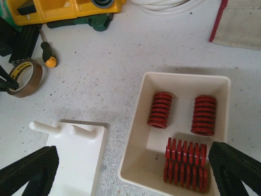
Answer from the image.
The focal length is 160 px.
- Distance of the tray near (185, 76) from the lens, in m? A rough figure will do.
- 0.21m
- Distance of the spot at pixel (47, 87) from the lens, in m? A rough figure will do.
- 0.38m
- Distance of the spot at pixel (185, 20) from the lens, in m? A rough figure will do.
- 0.33m
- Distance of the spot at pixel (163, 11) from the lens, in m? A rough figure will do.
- 0.35m
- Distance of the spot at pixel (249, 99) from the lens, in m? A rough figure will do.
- 0.23m
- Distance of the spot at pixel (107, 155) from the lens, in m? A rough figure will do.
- 0.27m
